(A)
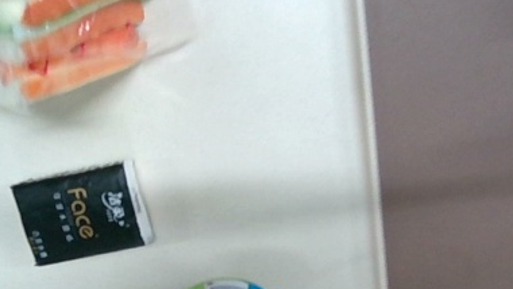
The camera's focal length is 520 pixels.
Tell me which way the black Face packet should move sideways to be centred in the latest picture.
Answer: right
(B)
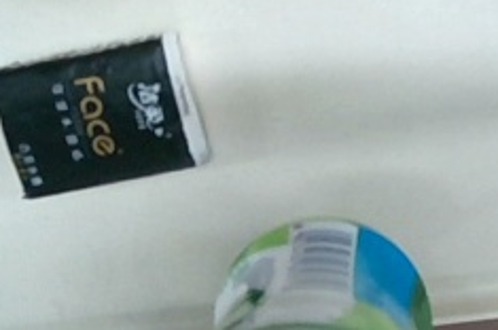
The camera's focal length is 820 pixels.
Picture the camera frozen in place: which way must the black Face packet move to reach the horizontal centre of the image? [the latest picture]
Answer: right
